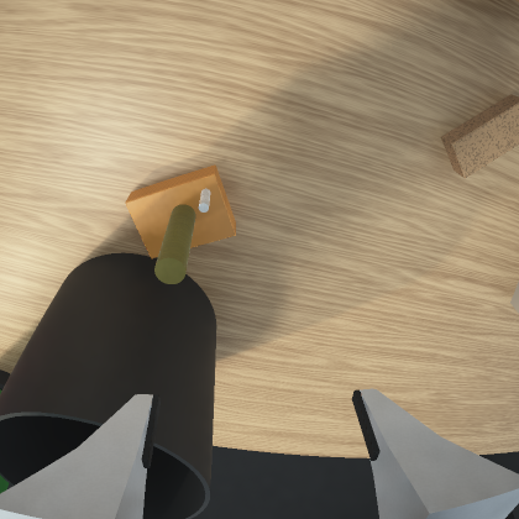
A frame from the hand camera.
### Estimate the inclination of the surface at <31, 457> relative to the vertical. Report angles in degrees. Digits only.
0

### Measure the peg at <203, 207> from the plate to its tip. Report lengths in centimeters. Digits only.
2.3

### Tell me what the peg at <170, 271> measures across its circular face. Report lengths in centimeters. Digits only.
1.6

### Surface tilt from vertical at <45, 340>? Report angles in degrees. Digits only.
1

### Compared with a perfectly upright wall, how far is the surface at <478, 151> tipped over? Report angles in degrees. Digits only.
90

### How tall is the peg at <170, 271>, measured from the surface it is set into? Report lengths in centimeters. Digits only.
6.5

